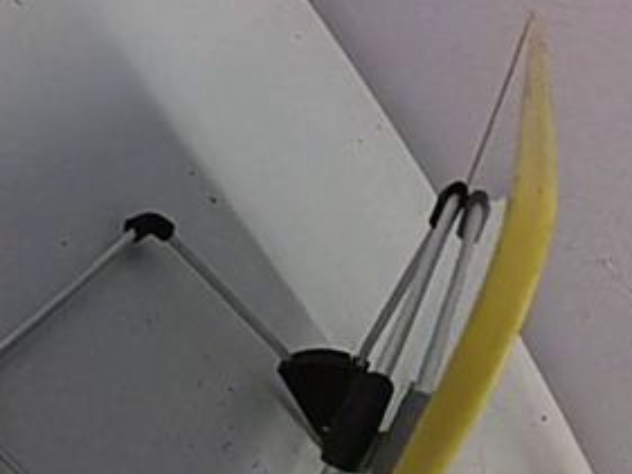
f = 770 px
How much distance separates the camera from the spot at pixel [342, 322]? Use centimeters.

47.3 centimeters

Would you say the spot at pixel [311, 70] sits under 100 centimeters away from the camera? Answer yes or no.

yes

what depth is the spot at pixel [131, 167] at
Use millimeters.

386 millimeters

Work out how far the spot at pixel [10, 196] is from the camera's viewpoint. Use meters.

0.303 meters

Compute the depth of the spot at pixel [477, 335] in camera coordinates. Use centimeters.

8.3 centimeters

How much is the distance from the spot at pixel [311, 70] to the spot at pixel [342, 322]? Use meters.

0.295 meters

